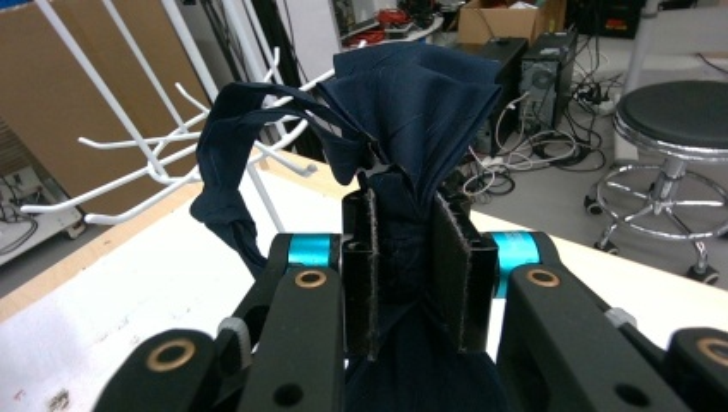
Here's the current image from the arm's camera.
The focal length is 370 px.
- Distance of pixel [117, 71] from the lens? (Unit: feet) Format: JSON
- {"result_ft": 5.1}
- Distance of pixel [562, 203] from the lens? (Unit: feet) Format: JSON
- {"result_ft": 4.3}
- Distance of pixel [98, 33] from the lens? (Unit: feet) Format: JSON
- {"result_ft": 4.8}
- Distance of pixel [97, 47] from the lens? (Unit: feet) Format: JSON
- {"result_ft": 4.8}
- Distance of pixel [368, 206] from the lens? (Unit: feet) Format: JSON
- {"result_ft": 0.3}
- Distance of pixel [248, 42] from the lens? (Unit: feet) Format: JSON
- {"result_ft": 4.2}
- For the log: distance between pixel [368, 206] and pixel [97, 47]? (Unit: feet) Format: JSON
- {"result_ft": 6.1}
